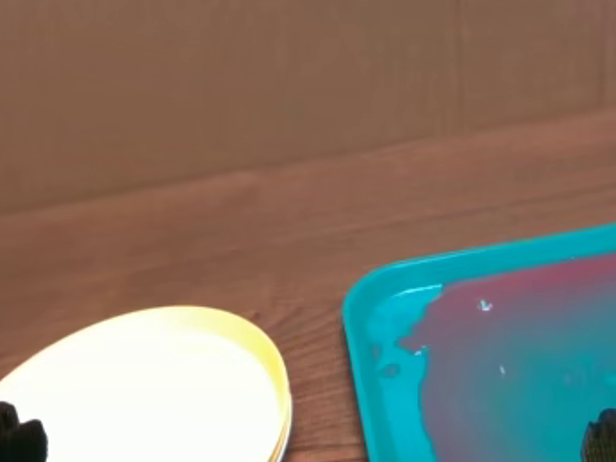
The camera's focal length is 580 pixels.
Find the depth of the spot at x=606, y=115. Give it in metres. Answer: Approx. 0.584 metres.
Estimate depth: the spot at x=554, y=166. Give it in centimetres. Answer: Approx. 50.9 centimetres.
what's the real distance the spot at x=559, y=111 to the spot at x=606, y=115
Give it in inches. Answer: Approx. 1.8 inches.
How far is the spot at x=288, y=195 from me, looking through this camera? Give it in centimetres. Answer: Approx. 55.1 centimetres.
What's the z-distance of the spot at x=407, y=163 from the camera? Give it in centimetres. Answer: Approx. 56.9 centimetres.
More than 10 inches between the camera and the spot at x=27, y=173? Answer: Yes.
